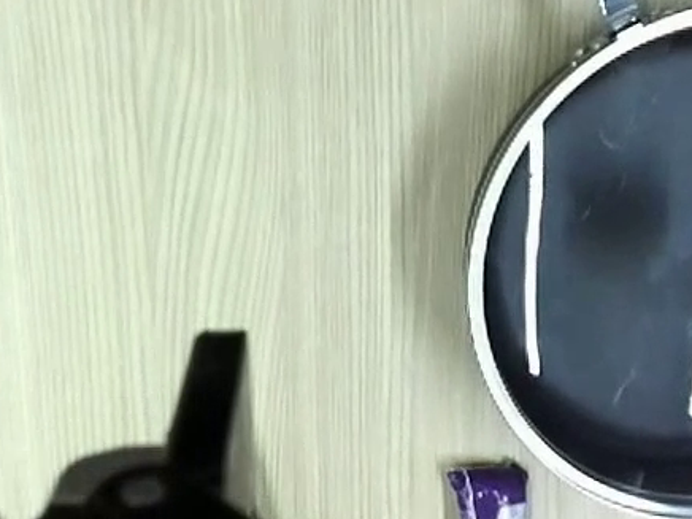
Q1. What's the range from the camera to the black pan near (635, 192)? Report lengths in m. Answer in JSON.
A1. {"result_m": 0.643}

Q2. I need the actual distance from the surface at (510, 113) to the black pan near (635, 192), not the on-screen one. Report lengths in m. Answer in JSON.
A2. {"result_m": 0.084}

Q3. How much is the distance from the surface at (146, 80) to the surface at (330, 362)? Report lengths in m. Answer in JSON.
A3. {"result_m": 0.185}

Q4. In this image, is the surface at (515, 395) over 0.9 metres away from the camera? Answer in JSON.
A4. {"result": false}

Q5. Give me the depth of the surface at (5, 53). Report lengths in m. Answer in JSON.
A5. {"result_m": 0.595}

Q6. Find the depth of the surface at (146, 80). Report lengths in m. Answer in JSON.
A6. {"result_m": 0.606}

